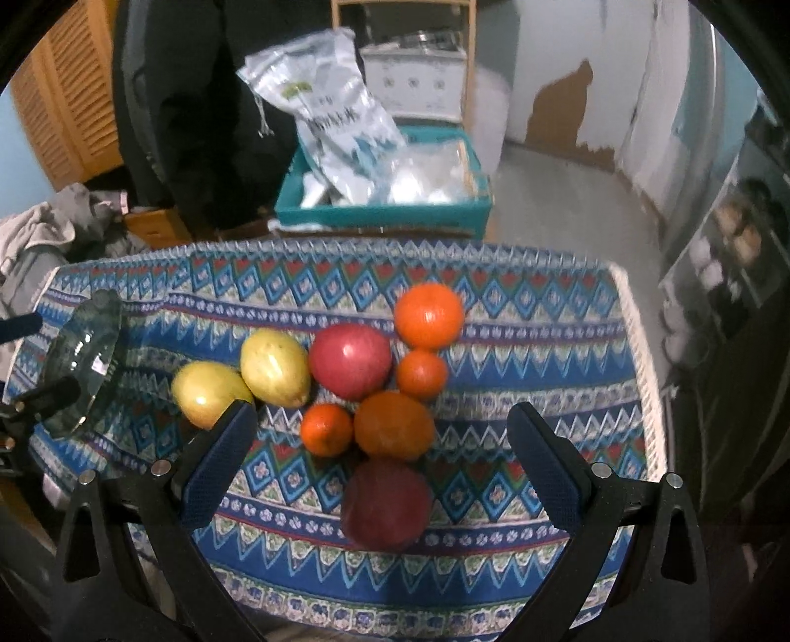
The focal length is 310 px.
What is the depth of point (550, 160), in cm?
120.3
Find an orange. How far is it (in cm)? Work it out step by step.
Position in the image: (429, 315)
Edge pixels: (394, 311), (463, 320)
Apparent span = sqrt((463 - 394)**2 + (320 - 311)**2) = 70 px
Real span ~ 6.4 cm
Distance from the camera = focal length * real span / apparent span = 310 * 6.4 / 70 = 28.3 cm
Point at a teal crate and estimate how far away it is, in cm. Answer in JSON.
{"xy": [470, 215], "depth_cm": 44.6}
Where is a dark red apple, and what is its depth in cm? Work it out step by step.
Position in the image: (349, 355)
Edge pixels: (311, 346), (388, 374)
Apparent span = sqrt((388 - 311)**2 + (374 - 346)**2) = 82 px
Real span ~ 6.7 cm
Distance from the camera = focal length * real span / apparent span = 310 * 6.7 / 82 = 25.3 cm
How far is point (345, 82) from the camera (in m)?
0.436
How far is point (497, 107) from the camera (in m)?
0.772
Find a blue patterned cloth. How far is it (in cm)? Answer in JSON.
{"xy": [552, 333], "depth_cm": 29.8}
